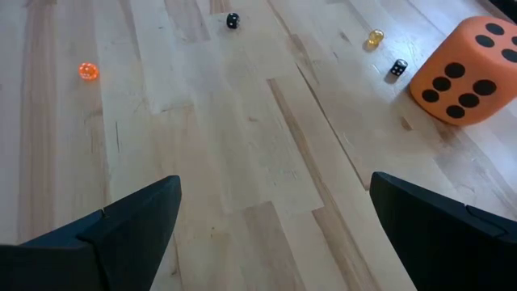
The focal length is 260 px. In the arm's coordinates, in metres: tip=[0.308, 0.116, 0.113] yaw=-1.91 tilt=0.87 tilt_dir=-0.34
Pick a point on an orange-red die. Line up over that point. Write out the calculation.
Orange-red die: at (464, 69)
Where the gripper would land: (268, 240)
Error right in the image: about 0.190 m
Error up in the image: about 0.150 m
Image right, in the arm's axes = (cos(yaw), sin(yaw)) = (cos(-1.91), sin(-1.91)) = (-0.333, -0.943)
Image up, in the arm's axes = (-sin(yaw), cos(yaw)) = (0.943, -0.333)
Move = error right * image right + error up * image up = 0.190 * (-0.333, -0.943) + 0.150 * (0.943, -0.333) = (0.078, -0.229) m
Goal = tip + move = (0.308, 0.116) + (0.078, -0.229) = (0.386, -0.113) m
Distance to move = sqrt(0.078^2 + (-0.229)^2) = 0.242 m
Lined up before moving (within 0.02 m)? 0.242 >= 0.02, so no
